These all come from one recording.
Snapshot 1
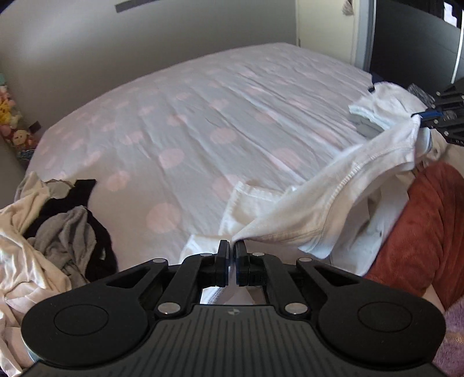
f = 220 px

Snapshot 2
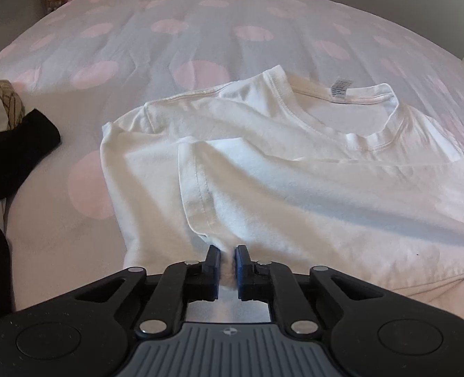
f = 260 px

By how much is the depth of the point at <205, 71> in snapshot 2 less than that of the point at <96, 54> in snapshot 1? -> 98 centimetres
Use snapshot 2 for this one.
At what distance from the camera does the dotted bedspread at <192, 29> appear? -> 39 centimetres
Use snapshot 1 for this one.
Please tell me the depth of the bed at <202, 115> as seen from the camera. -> 64 centimetres
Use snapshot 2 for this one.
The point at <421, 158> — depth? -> 27 centimetres
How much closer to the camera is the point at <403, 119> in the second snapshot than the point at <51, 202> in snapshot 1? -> 8 centimetres
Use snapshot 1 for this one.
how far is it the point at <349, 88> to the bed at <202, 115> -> 60 centimetres
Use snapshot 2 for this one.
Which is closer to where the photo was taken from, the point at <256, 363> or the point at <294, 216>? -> the point at <256, 363>
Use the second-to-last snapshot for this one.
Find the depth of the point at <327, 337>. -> 4 centimetres
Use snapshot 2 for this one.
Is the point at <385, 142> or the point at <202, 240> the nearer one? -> the point at <202, 240>
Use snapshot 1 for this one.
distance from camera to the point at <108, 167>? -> 53 centimetres
